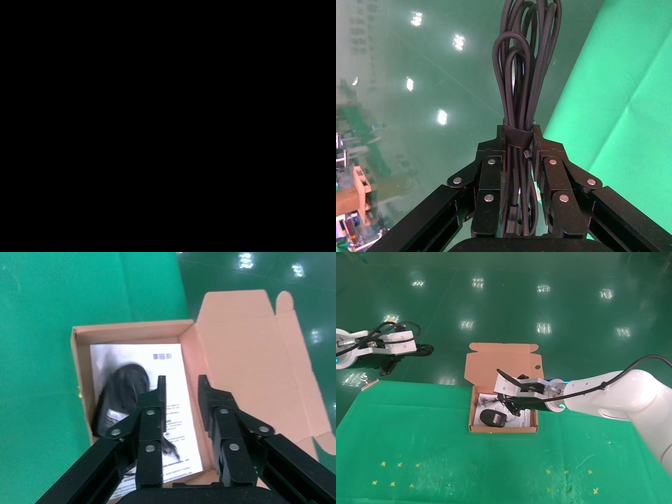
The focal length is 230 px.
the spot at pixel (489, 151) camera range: 13.5 centimeters
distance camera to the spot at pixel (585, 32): 37.9 centimeters
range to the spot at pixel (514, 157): 15.4 centimeters
